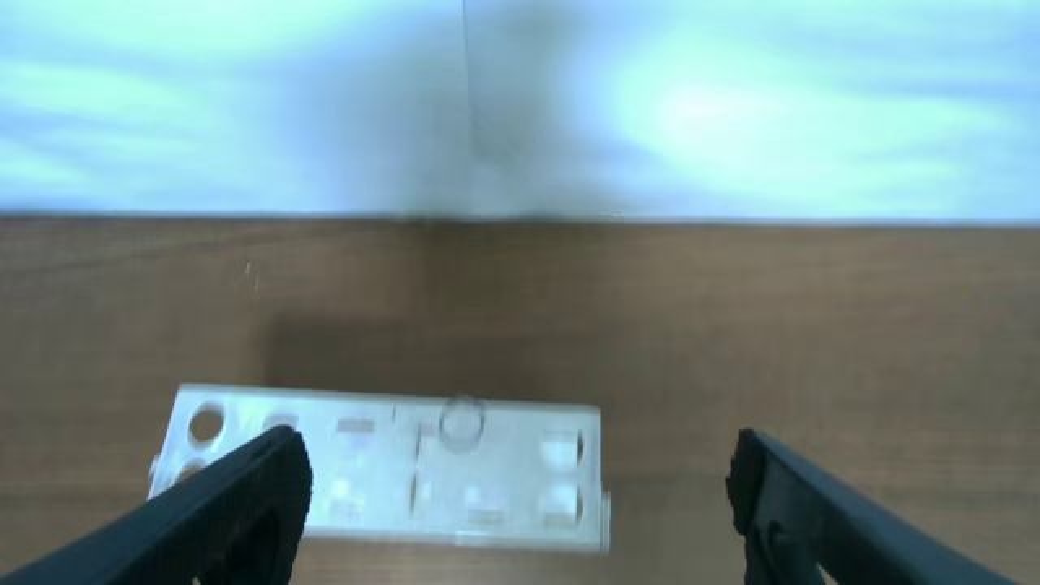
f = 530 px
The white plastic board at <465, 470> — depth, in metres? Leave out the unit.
0.218
